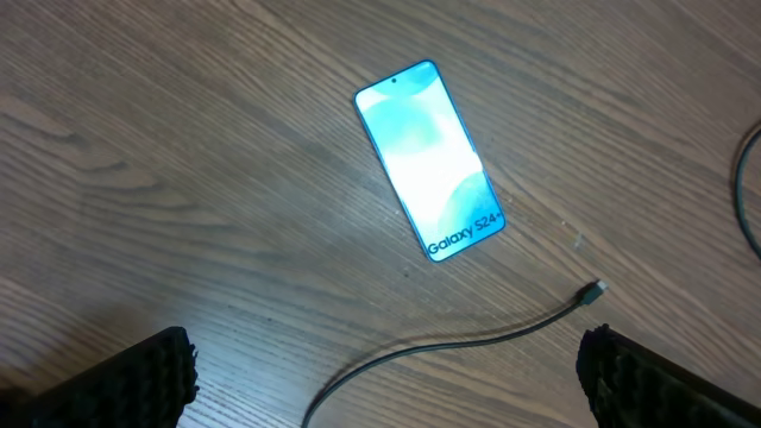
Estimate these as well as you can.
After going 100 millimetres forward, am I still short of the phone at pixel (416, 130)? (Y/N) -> Y.
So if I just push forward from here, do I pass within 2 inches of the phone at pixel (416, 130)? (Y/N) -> Y.
